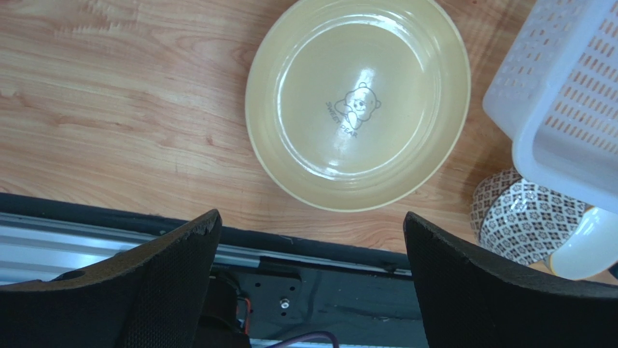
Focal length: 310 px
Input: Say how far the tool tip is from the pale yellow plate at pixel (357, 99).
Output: The gap is 17.5cm.
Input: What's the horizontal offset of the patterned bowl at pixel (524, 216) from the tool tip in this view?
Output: About 20.8cm to the right, I think.
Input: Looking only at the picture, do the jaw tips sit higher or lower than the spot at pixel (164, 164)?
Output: In the picture, the jaw tips appear lower than the spot at pixel (164, 164).
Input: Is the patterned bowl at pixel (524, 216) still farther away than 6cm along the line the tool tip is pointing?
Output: yes
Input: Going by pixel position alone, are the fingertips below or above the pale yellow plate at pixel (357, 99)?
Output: The fingertips appear below the pale yellow plate at pixel (357, 99) in the picture.
